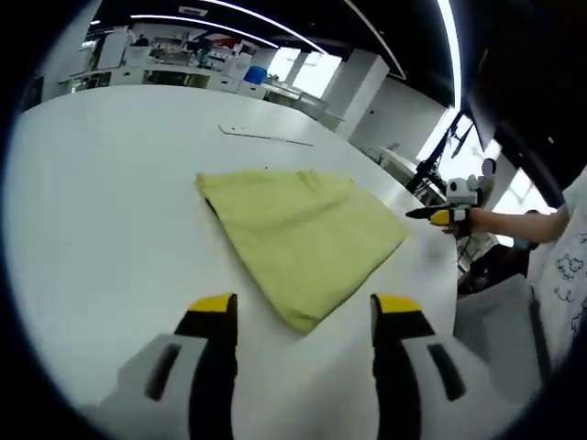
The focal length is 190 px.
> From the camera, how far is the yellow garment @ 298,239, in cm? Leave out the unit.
22.1
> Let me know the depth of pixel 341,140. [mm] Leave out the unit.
906
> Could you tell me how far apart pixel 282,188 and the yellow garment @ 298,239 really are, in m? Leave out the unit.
0.102
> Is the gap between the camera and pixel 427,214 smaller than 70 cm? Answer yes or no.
Yes.
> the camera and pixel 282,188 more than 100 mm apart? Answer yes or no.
Yes.
